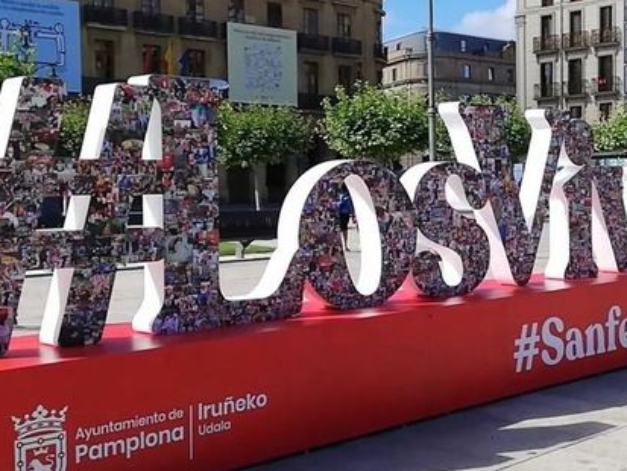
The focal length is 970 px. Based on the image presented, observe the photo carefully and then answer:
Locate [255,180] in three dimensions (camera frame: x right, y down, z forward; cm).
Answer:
(-281, -277, 4947)

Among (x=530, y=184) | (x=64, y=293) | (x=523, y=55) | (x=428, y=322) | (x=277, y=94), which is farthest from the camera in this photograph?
(x=523, y=55)

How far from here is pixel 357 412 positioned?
6.55 meters

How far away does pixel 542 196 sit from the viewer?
816cm

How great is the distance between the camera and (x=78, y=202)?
18.7 ft

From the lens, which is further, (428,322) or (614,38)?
(614,38)

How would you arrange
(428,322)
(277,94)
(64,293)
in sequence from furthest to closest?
1. (277,94)
2. (428,322)
3. (64,293)

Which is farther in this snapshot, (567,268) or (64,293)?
(567,268)

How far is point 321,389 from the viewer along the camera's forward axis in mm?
6344

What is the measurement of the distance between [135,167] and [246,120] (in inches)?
1564

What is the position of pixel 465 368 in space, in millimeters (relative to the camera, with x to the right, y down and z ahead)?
(1136, 999, 7235)

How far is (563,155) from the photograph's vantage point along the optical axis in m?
8.37

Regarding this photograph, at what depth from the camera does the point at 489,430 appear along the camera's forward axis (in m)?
6.67

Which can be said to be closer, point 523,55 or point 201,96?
point 201,96

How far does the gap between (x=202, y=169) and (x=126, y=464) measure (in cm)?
179

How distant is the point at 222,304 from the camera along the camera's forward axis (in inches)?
247

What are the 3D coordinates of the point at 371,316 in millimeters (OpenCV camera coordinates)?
(392, 550, 6603)

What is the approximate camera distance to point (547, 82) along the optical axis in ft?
218

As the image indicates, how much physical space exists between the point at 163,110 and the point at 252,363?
1610 millimetres

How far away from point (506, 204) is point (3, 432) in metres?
4.31

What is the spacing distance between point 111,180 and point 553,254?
423cm

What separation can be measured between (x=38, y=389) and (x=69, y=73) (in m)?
43.7

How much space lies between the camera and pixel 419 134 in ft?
126
